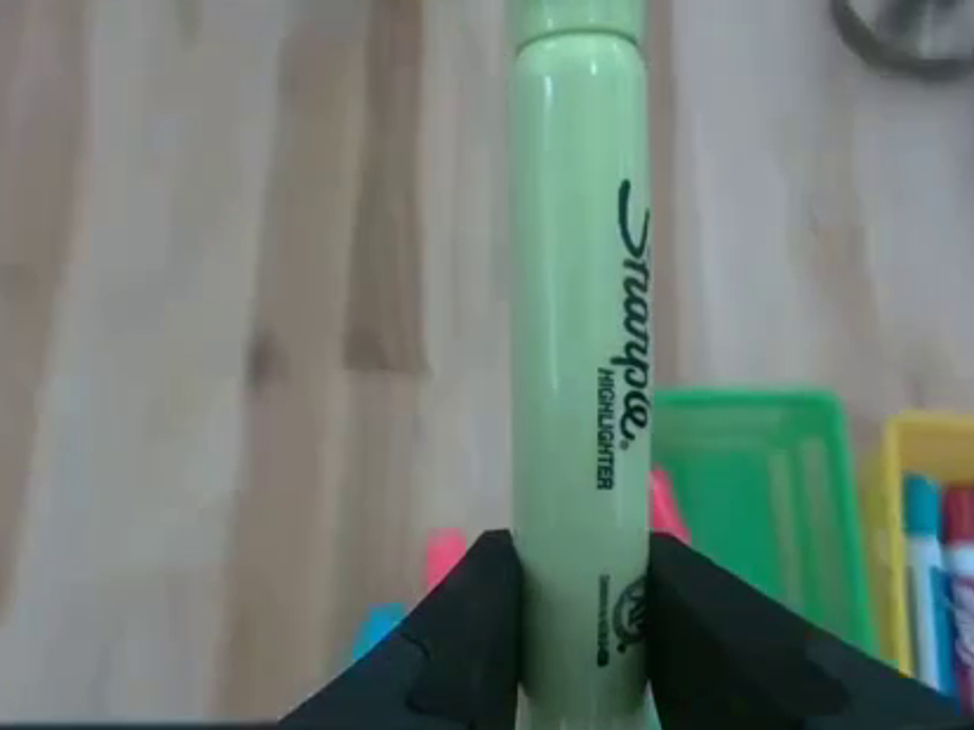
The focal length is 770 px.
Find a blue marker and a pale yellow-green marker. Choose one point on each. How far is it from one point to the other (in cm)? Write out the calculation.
Blue marker: pixel (923, 498), depth ≈ 32.3 cm
Pale yellow-green marker: pixel (579, 180), depth ≈ 8.6 cm
Gap across the image ≈ 17.8 cm
Depth gap = 32.3 - 8.6 = 23.7 cm
Straight-line distance = √(gap across the image² + depth gap²) = √(17.8² + 23.7²) = 29.6 cm
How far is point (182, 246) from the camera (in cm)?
36.2
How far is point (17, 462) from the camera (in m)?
0.330
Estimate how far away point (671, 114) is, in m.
0.404
